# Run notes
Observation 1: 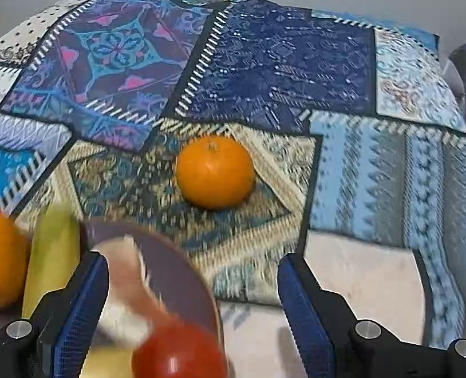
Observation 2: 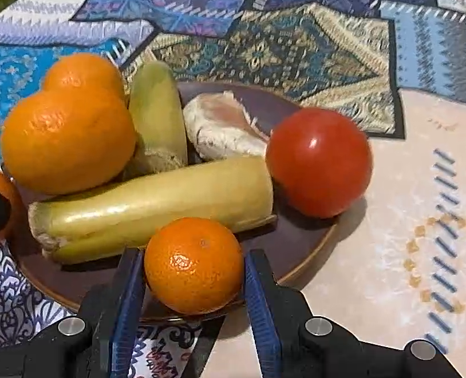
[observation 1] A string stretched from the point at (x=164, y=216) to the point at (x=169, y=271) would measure 5.9 centimetres.
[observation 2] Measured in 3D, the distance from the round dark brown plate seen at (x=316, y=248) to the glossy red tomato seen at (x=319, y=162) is 3.6 centimetres.
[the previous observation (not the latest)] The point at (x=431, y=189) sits 28.8 centimetres from the camera.
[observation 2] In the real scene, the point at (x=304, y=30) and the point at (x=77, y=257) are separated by 27.5 centimetres, point to point.
